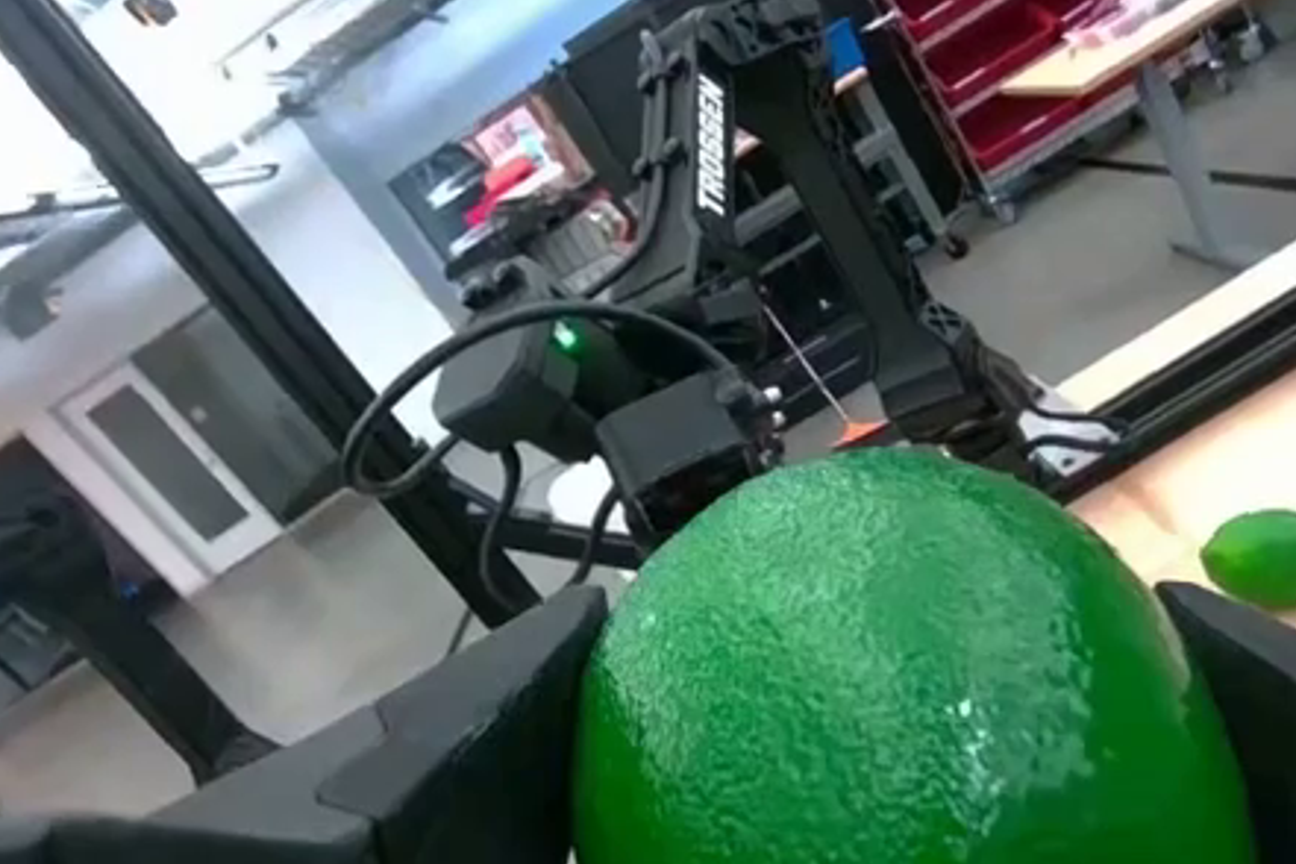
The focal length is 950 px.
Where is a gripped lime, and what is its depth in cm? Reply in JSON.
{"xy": [912, 724], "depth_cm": 7.0}
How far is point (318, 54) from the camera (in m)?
4.471
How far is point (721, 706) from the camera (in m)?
0.075
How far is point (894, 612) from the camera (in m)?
0.076
